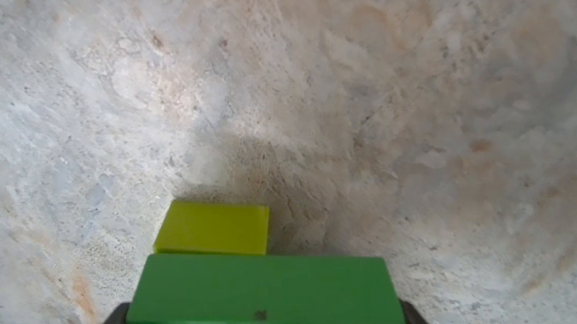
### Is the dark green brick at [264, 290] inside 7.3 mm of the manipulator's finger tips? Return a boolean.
false

